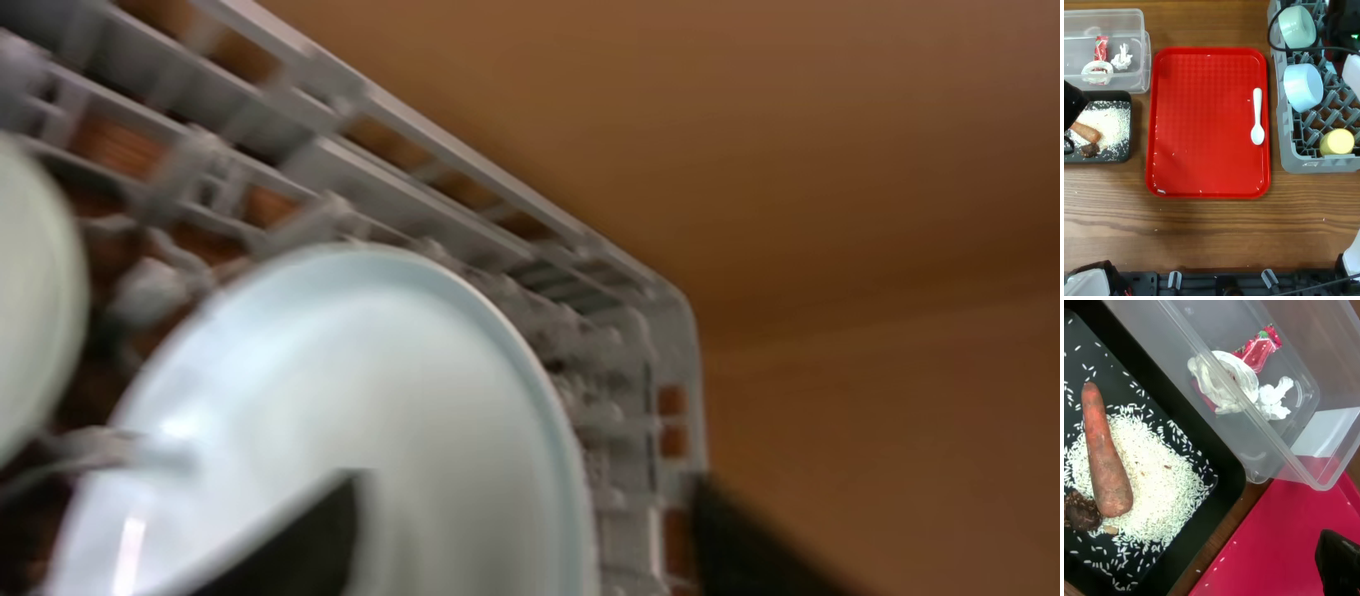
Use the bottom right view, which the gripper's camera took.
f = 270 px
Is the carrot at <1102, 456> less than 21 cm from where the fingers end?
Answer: yes
